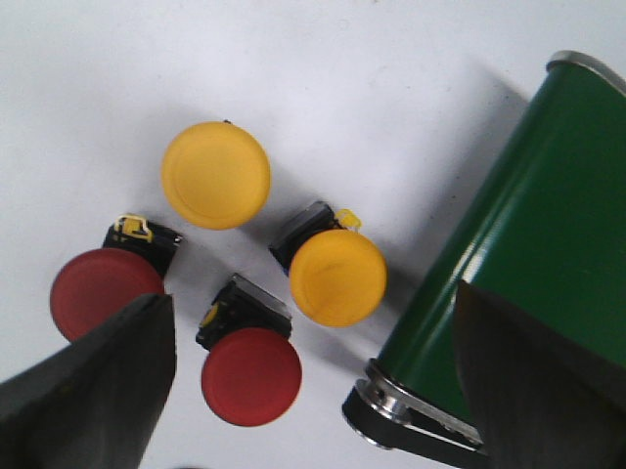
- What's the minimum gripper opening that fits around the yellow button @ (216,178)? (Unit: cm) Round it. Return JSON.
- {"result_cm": 4}
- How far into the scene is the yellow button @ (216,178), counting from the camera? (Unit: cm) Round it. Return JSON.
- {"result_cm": 17}
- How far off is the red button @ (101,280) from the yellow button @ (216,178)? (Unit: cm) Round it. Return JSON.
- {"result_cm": 5}
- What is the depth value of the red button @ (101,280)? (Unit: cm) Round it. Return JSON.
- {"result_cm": 17}
